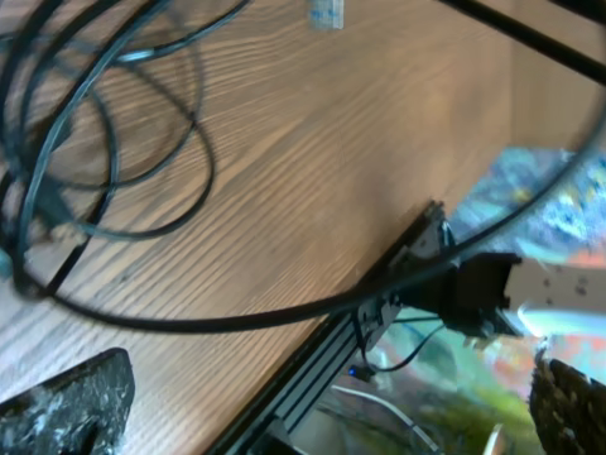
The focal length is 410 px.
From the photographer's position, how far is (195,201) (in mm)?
293

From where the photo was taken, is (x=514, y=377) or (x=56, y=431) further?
(x=514, y=377)

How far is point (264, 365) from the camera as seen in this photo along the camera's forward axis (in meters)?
0.375

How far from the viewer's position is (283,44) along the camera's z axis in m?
0.331

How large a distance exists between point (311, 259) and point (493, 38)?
1.817ft

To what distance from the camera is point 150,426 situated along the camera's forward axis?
0.295 meters

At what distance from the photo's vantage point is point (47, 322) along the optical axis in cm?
23.6

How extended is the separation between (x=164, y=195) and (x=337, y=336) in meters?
0.234

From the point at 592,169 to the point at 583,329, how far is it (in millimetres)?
661

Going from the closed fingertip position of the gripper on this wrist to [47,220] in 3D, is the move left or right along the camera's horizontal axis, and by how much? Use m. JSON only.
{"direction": "left", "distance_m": 0.142}

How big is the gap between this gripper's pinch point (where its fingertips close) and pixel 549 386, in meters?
0.047

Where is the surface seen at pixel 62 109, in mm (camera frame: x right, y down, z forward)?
(-125, -62, 224)

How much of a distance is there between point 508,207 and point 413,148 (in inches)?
22.23

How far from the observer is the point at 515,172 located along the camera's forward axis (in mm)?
904

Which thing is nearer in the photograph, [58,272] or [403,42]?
[58,272]

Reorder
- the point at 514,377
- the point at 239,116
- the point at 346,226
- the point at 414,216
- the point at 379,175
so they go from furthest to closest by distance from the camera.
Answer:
the point at 514,377, the point at 414,216, the point at 379,175, the point at 346,226, the point at 239,116

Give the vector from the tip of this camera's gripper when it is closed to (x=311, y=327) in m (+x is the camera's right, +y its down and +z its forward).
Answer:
(0.002, 0.068, 0.322)

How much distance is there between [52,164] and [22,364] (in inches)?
4.24

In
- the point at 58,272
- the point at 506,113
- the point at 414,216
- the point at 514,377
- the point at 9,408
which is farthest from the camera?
the point at 514,377

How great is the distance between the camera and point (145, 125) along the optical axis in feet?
0.849

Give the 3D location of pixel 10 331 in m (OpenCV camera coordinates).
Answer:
(-0.151, 0.054, 0.224)

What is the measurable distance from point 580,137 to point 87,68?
0.873 metres

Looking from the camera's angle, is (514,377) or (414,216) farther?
(514,377)

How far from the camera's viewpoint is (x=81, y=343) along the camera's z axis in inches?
9.88

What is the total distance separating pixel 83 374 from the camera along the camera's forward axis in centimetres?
8.1

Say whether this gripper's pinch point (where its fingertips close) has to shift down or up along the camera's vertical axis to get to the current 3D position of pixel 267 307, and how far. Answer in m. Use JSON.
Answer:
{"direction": "down", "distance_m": 0.037}

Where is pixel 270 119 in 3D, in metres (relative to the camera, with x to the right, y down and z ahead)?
(-0.025, -0.087, 0.333)
